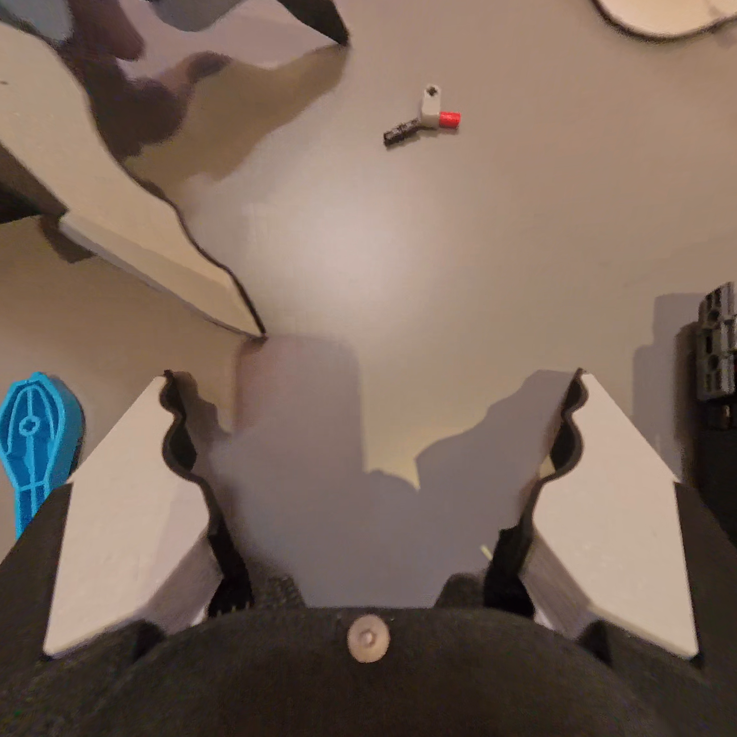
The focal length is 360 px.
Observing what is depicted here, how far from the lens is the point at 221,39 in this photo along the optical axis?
0.178 metres

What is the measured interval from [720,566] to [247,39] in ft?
0.820

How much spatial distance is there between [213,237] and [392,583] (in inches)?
6.10

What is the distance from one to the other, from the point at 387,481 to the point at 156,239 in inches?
4.30

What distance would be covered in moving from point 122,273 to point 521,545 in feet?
0.570

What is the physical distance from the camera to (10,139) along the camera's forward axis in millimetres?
89

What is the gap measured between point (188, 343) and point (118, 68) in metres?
0.137

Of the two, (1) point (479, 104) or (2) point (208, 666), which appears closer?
(2) point (208, 666)

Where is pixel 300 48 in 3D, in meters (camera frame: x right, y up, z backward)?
(-0.031, 0.146, -0.177)

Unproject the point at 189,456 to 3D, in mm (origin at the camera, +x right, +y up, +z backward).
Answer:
(-50, -25, -100)

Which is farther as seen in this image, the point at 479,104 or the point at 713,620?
the point at 479,104

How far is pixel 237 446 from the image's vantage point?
13.7cm

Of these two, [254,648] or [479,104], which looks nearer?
[254,648]

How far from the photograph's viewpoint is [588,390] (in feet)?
0.352

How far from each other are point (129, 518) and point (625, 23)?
266mm

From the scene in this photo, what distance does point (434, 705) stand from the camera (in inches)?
1.60

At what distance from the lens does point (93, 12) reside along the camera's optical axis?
0.181m

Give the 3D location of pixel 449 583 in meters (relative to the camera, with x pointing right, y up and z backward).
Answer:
(0.013, -0.036, -0.057)

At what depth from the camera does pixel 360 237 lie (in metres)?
0.155

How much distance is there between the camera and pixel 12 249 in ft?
0.513

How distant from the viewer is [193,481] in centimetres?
7.7
